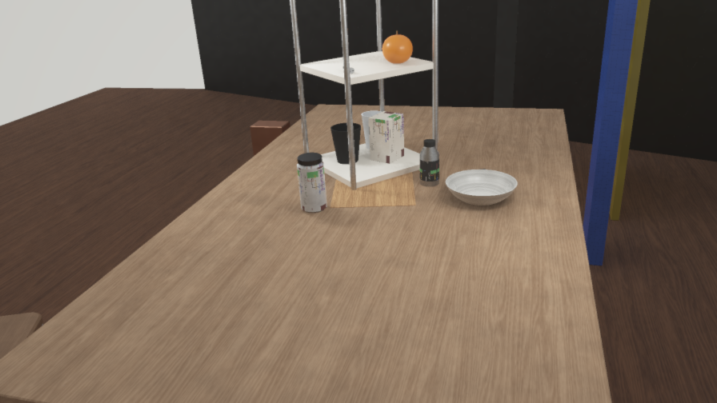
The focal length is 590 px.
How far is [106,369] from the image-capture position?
921 mm

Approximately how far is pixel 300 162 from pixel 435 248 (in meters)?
0.380

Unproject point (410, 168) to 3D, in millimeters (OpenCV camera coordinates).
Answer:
(143, -92, 1622)

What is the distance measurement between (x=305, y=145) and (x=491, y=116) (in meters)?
0.750

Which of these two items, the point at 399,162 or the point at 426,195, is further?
the point at 399,162

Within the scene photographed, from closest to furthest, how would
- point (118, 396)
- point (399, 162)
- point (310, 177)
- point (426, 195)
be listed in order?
point (118, 396), point (310, 177), point (426, 195), point (399, 162)

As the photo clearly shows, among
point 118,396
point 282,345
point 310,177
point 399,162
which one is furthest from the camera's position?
point 399,162

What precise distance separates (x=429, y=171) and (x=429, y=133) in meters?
0.466

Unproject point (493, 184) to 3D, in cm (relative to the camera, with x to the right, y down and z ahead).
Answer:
(34.0, -4.3, 147.8)

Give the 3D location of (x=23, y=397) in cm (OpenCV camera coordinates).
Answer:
(-49.8, 29.2, 87.2)

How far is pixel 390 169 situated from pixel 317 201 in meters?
0.292

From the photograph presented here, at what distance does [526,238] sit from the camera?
1243 millimetres

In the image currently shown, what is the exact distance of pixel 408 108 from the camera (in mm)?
2247

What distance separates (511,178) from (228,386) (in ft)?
2.857

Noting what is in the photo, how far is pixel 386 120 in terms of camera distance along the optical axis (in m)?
1.606

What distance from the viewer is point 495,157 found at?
5.599ft

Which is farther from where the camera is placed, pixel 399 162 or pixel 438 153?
pixel 399 162

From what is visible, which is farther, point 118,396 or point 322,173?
point 322,173

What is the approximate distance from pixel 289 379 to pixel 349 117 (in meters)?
0.749

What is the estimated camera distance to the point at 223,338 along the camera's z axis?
0.979 meters

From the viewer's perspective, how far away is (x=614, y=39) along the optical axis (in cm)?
233.6

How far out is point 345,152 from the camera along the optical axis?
1.646m

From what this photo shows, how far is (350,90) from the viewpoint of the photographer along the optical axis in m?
1.428
